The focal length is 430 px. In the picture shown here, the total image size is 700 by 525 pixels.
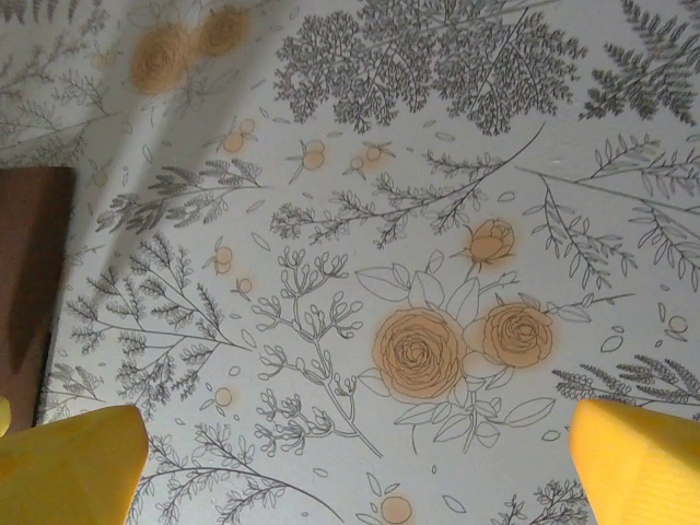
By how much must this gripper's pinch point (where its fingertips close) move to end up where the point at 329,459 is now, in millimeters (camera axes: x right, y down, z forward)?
(-12, 52, 94)

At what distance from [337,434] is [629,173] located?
0.163 metres

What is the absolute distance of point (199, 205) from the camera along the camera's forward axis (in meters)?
0.225

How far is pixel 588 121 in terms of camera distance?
17.5cm

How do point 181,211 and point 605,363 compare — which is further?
point 181,211

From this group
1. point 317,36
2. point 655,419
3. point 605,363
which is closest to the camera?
point 655,419

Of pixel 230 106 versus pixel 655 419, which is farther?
pixel 230 106

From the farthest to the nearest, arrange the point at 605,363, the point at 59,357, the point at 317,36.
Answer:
the point at 59,357 → the point at 317,36 → the point at 605,363

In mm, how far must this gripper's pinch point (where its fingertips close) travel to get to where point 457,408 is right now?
95

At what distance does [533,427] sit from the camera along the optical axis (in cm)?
16.6

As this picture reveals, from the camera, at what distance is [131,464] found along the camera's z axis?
88 millimetres

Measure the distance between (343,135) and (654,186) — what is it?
13.3 cm

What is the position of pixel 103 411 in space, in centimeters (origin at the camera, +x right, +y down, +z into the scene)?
(-5.0, 3.0, 8.5)

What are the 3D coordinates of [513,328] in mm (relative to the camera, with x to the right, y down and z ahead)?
(65, 27, 173)

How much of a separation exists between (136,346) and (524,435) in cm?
19.3

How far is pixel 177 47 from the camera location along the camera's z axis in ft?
0.802

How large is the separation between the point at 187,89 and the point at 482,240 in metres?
0.181

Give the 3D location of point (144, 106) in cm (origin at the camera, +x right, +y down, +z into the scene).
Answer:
(-12.1, -9.0, 24.6)

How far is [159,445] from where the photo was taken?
0.213 m

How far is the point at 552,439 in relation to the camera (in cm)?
16.4

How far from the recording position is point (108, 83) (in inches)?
10.10

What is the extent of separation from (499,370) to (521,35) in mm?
146

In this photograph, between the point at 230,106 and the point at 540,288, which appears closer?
the point at 540,288

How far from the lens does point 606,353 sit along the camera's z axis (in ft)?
0.532

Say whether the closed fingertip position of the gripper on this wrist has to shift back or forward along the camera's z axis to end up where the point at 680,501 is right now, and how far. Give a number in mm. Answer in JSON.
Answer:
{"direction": "back", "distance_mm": 29}

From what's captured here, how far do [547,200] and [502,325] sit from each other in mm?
55

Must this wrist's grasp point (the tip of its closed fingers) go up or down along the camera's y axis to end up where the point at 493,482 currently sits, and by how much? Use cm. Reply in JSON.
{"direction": "down", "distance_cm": 5.2}
